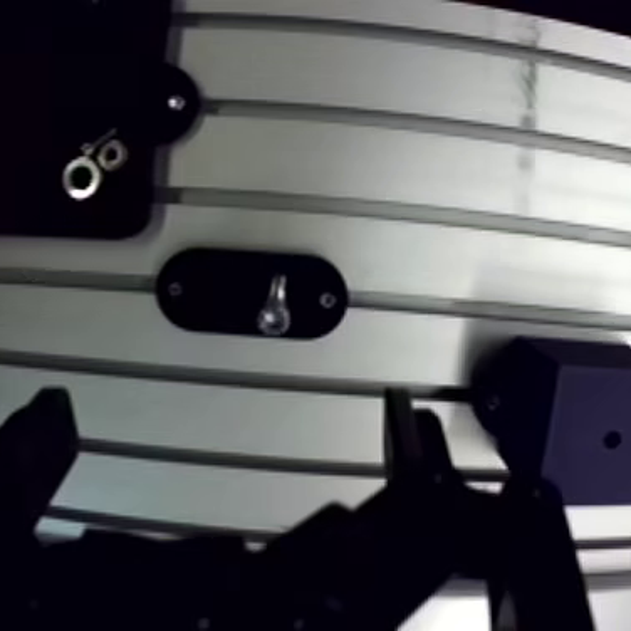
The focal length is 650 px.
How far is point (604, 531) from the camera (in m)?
0.392
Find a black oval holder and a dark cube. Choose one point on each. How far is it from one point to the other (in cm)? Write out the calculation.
Black oval holder: pixel (212, 281), depth ~ 34.0 cm
Dark cube: pixel (576, 400), depth ~ 29.8 cm
Gap across the image ~ 19.3 cm
Depth gap = 34.0 - 29.8 = 4.2 cm
Total distance = sqrt(gap across the image**2 + depth gap**2) = sqrt(19.3**2 + 4.2**2) = 19.8 cm
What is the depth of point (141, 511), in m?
0.375
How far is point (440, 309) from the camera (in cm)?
36.7
